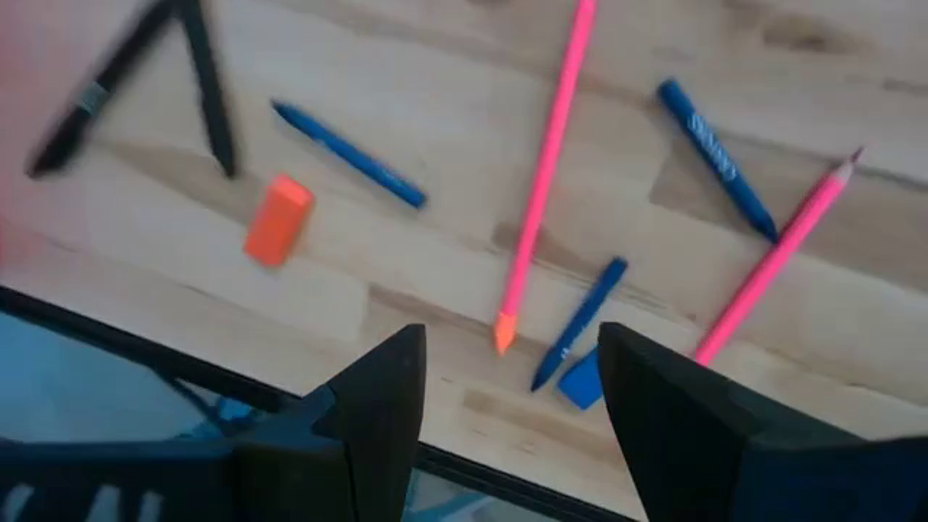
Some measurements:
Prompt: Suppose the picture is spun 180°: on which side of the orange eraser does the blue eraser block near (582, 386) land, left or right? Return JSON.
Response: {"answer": "left"}

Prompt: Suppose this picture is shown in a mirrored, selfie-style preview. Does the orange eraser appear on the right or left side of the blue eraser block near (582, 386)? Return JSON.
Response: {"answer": "right"}

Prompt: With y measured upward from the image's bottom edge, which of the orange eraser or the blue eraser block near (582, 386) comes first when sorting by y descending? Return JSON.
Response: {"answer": "the orange eraser"}

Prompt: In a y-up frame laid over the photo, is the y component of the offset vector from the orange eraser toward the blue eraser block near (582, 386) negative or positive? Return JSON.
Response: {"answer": "negative"}

